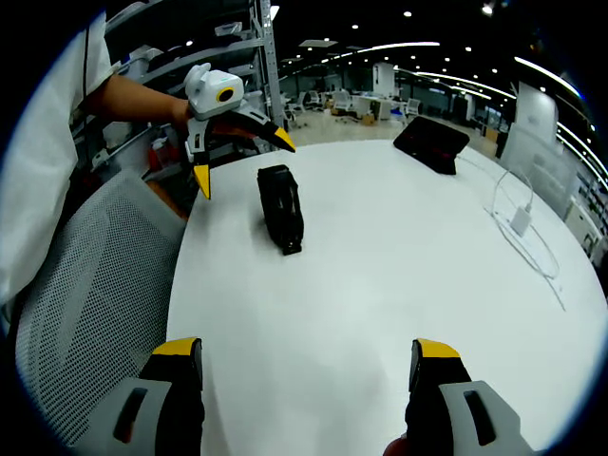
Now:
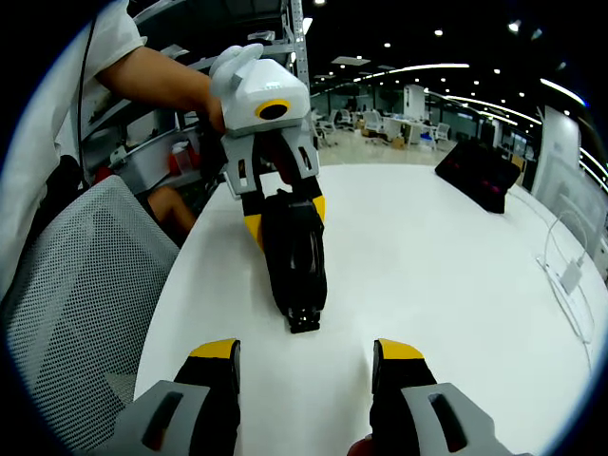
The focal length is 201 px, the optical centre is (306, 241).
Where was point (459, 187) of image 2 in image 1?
[414, 156]
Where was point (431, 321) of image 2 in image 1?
[381, 244]
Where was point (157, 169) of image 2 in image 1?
[138, 167]
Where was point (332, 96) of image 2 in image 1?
[300, 78]
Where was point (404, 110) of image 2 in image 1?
[373, 88]
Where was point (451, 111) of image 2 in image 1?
[422, 87]
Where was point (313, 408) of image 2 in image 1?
[305, 301]
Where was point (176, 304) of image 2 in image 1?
[195, 258]
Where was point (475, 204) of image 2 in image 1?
[429, 169]
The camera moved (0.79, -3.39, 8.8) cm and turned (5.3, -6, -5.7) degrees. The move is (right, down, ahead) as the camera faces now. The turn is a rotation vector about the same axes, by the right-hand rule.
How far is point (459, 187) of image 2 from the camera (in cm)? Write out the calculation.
In image 1: (414, 156)
Lens distortion: too large to triangulate
Estimated depth: about 35.9 cm
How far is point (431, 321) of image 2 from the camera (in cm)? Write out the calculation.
In image 1: (381, 244)
Lens distortion: too large to triangulate
Estimated depth: about 14.4 cm
